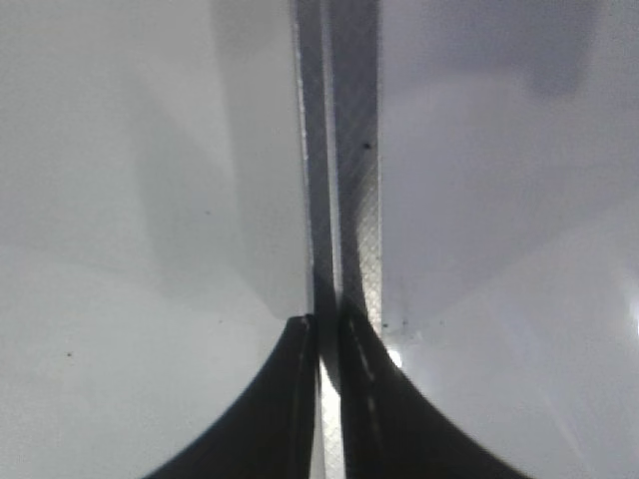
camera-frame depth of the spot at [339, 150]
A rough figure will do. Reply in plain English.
The spot at [339, 150] is at a depth of 12 cm.

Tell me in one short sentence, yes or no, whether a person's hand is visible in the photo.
No, there is no hand in view.

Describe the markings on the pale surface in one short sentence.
The pale surface has a few small dark specks on it.

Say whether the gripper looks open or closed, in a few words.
It looks closed.

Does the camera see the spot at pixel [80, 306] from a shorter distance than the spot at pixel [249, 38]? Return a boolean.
false

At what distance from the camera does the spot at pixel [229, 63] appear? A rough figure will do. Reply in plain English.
The distance between the lens and the spot at pixel [229, 63] is 11 cm.

